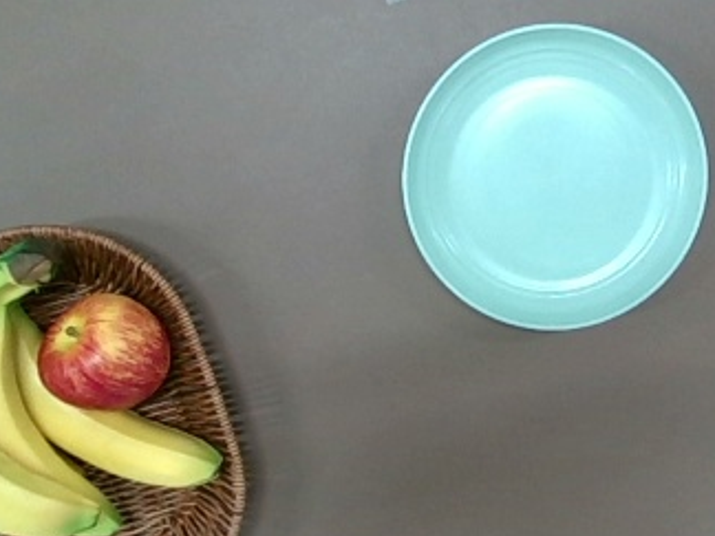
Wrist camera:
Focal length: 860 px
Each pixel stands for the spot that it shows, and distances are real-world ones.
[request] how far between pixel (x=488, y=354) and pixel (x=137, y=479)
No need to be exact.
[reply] 246 mm
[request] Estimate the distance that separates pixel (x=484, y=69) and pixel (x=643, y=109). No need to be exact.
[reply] 108 mm
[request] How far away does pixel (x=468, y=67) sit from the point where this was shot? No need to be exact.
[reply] 541 mm
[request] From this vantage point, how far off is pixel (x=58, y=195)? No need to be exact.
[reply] 605 mm
